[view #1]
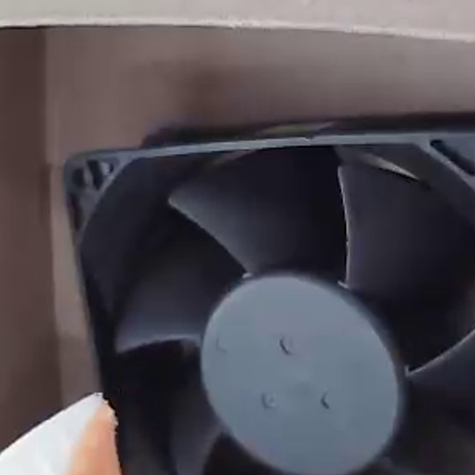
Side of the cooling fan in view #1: right.
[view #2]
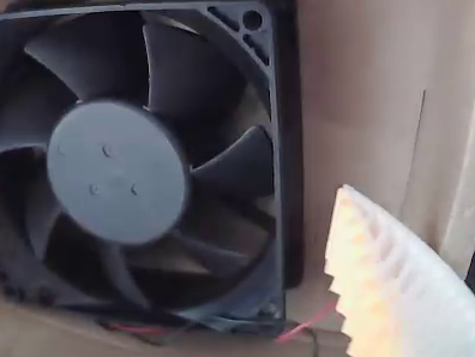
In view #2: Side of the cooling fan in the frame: left.
